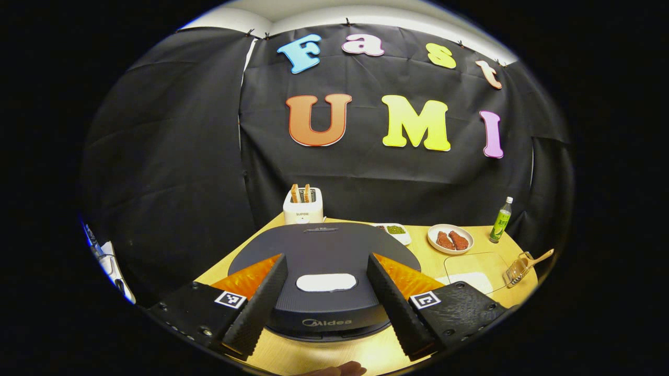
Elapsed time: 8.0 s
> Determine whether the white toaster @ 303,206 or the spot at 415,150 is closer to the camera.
The white toaster @ 303,206
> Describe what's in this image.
A fisheye view past two gripper fingers shows a dark Midea appliance on a wooden table, with a white toaster holding bread, a plate of brown food and a green bottle behind it, and colorful letters reading "Fast UMI" on a black curtain.
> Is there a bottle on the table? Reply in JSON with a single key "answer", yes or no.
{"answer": "yes"}
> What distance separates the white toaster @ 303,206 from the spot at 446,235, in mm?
544 millimetres
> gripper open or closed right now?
The gripper is open.
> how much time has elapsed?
8.0 s have elapsed.
